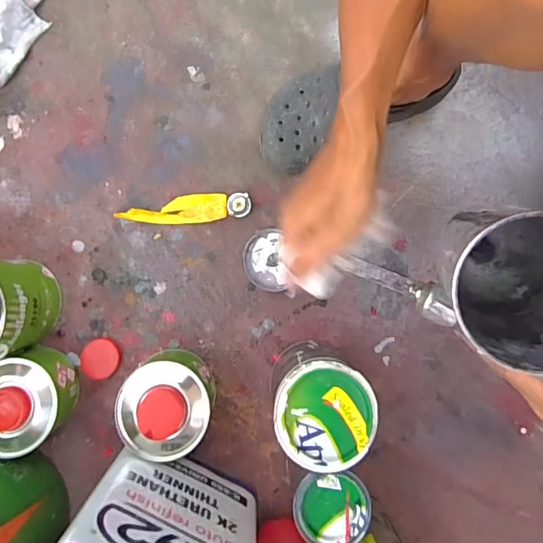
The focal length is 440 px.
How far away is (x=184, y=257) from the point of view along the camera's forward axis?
1.881ft

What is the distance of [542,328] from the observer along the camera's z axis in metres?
0.273

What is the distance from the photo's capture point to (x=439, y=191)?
0.575 meters

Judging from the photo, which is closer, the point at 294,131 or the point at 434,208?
the point at 294,131

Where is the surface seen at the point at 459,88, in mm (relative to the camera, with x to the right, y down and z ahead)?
(252, -248, 564)

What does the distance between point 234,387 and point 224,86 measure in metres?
0.388

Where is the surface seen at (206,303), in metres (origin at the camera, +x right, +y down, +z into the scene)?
(-0.083, 0.033, 0.576)

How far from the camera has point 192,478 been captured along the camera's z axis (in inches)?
20.94

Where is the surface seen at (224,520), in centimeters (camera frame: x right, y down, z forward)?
(-4.7, 23.6, 49.4)

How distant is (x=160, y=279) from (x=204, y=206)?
108 mm

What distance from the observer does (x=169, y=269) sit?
0.574 metres

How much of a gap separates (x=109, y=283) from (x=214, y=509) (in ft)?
0.905

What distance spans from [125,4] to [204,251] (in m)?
0.356

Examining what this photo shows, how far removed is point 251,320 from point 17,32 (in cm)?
50.1

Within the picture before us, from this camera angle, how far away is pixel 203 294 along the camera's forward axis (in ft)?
1.892

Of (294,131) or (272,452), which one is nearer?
(294,131)

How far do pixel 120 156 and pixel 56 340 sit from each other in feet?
0.807

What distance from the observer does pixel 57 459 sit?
578mm

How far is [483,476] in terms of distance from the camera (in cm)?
60.8

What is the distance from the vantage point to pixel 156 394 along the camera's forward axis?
51.2 centimetres
